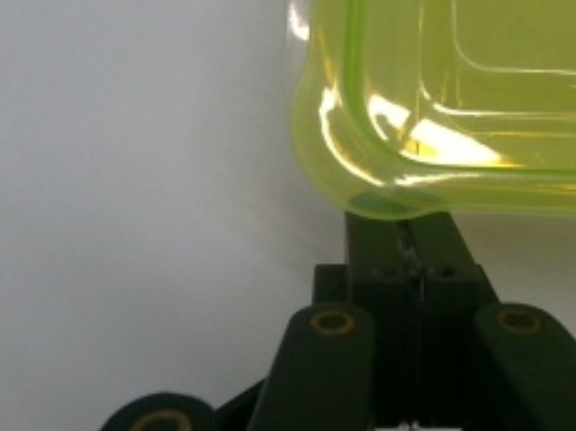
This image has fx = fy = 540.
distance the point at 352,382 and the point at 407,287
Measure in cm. 2.2 cm
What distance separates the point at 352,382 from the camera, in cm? 6.0 cm
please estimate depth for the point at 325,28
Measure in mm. 139 mm
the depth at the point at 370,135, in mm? 129 mm
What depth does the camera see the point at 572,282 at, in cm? 13.0 cm
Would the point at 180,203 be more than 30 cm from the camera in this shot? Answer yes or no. no
